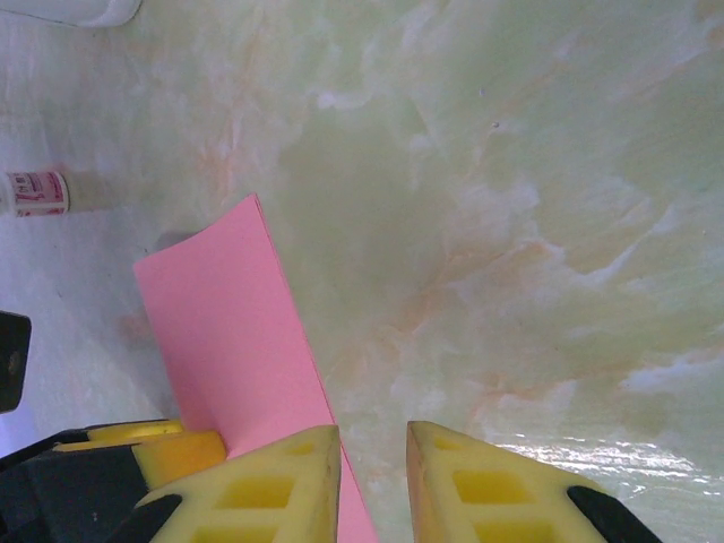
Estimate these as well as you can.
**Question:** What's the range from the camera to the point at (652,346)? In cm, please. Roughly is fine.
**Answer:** 9 cm

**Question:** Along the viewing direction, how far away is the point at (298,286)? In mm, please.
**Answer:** 158 mm

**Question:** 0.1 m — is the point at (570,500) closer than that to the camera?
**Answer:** yes

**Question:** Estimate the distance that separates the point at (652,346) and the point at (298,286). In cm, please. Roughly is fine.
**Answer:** 11 cm

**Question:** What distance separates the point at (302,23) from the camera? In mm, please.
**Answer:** 132 mm

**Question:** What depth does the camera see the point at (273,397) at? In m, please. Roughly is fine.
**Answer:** 0.18 m

